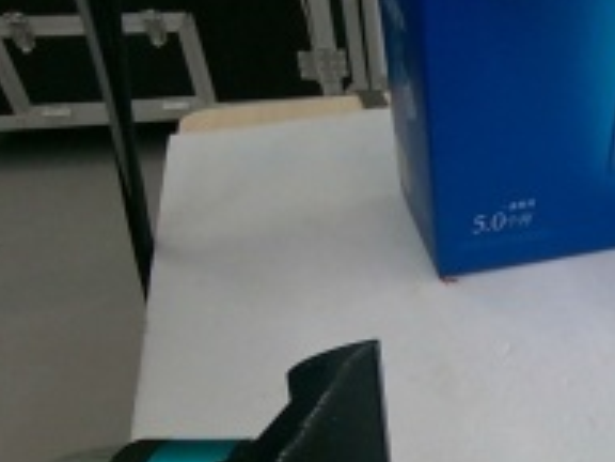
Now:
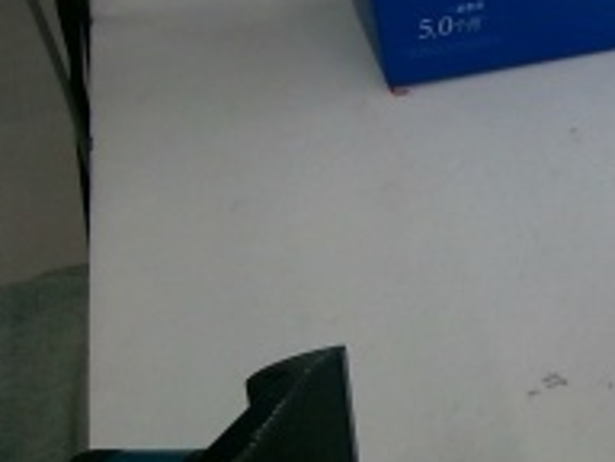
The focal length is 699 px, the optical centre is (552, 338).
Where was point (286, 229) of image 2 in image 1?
hidden
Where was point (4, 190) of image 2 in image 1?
[32, 371]
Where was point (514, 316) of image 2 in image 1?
out of view
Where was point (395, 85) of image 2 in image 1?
[446, 273]
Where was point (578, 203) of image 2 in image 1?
out of view
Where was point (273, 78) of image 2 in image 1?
[328, 267]
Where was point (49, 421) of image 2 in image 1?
out of view
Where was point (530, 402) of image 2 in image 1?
out of view
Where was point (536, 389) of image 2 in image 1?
out of view
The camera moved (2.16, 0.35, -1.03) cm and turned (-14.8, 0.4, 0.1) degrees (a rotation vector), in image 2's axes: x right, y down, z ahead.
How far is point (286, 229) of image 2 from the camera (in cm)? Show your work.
Match in image 1: hidden, so can't triangulate
Depth ≈ 30.3 cm
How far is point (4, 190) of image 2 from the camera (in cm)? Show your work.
Match in image 1: (32, 371)
Lens distortion: too large to triangulate
Depth ≈ 117.4 cm
